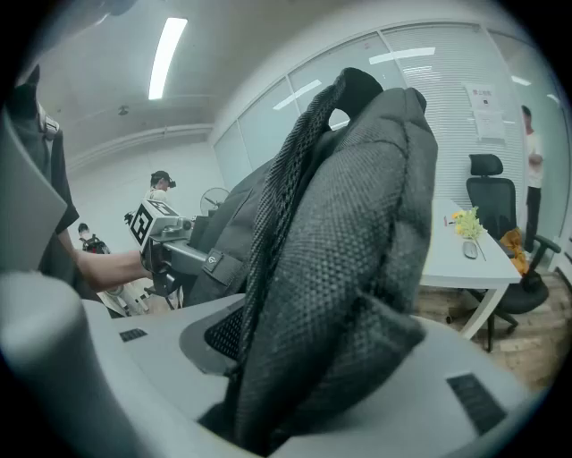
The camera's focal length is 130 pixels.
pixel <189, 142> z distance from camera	2.3 metres
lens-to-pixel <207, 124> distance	2.2 metres
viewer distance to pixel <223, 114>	1.9 metres
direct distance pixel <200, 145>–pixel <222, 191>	1.3 metres
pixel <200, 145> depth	2.5 metres
